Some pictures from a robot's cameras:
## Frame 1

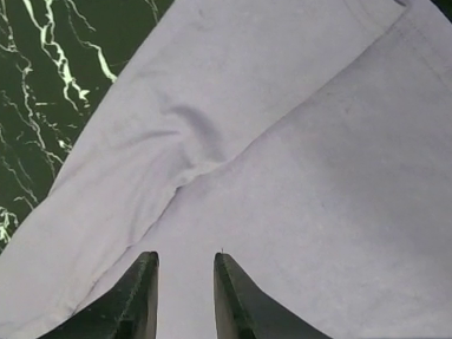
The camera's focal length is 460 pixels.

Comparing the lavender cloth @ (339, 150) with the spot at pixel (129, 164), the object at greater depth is the spot at pixel (129, 164).
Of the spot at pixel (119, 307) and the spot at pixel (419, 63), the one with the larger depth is the spot at pixel (419, 63).
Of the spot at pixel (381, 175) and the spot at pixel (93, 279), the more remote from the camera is the spot at pixel (93, 279).
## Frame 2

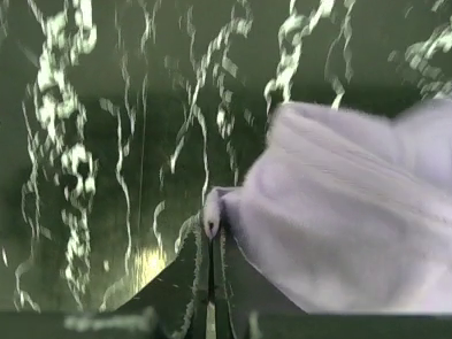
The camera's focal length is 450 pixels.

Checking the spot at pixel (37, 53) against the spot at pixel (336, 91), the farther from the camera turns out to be the spot at pixel (37, 53).
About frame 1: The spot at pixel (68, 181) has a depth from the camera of 40.9 centimeters.
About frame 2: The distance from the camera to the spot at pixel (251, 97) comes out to 38.1 centimeters.
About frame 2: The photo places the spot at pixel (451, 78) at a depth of 35.2 centimeters.
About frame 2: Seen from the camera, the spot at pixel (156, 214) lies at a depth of 38.5 centimeters.
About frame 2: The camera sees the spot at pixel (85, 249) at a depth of 39.4 centimeters.
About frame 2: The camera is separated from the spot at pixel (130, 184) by 39.3 centimeters.
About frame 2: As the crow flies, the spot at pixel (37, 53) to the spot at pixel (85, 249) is 19.1 centimeters.
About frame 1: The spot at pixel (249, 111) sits 30.8 centimeters from the camera.
